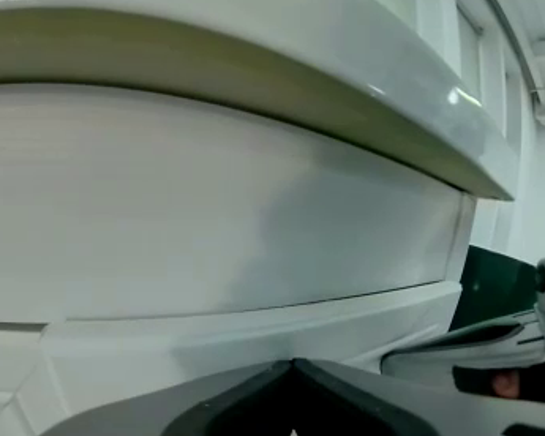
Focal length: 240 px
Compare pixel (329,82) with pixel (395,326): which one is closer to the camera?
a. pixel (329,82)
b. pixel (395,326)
a. pixel (329,82)

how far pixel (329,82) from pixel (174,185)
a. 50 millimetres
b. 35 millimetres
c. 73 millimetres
c. 73 millimetres

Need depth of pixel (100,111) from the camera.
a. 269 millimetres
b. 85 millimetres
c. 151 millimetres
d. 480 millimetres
b. 85 millimetres

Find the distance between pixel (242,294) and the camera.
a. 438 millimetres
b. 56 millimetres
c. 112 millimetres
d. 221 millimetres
c. 112 millimetres

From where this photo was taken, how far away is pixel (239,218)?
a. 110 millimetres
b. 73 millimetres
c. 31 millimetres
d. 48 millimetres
a. 110 millimetres

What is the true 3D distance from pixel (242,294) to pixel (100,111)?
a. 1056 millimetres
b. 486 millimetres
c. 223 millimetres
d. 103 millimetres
d. 103 millimetres

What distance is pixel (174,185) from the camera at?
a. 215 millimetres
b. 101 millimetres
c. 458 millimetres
b. 101 millimetres

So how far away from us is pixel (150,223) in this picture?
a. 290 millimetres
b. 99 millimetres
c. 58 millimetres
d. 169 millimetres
b. 99 millimetres

